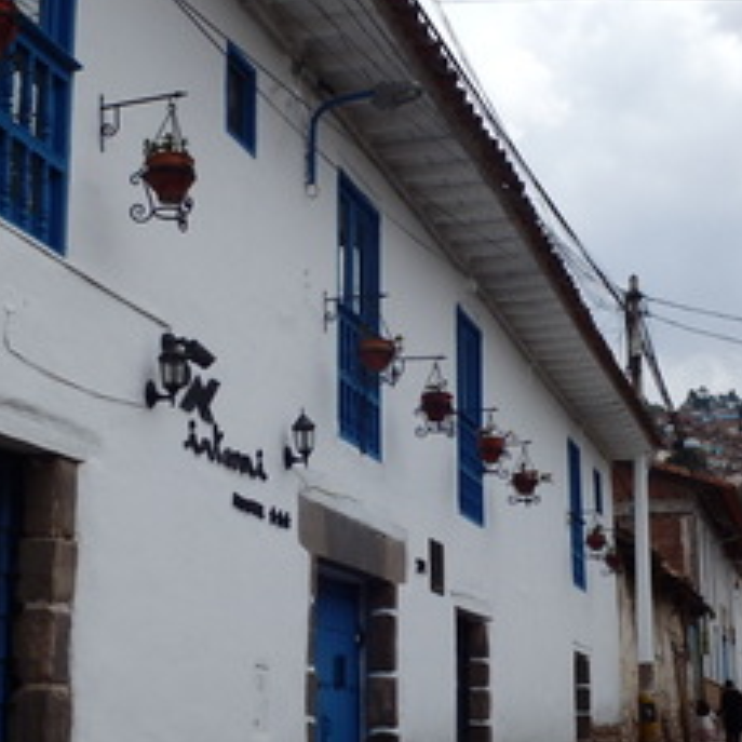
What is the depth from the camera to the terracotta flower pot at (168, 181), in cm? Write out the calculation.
Opposite edges: (168, 150), (168, 205)
Real size parallel to the image plane ≈ 23.2 cm
Size in the image = 205 − 150 = 55 px
Focal length ≈ 1530 px
Depth = focal length × real size ÷ size in the image = 1530 × 23.2 ÷ 55 = 645.4 cm
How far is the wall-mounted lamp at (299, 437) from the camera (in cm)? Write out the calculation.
Opposite edges: (306, 412), (291, 468)
Real size parallel to the image plane ≈ 32.4 cm
Size in the image = √((306 − 291)² + (468 − 412)²) = 58 px
Depth = focal length × real size ÷ size in the image = 1530 × 32.4 ÷ 58 = 854.7 cm
